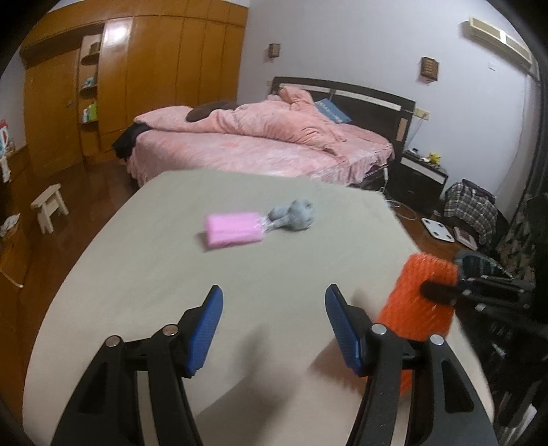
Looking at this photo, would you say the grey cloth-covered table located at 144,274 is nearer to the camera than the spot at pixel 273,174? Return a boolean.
True
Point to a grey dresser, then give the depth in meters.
I'd need a view that shows the grey dresser, and this one doesn't.
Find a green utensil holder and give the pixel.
The camera can't see the green utensil holder from here.
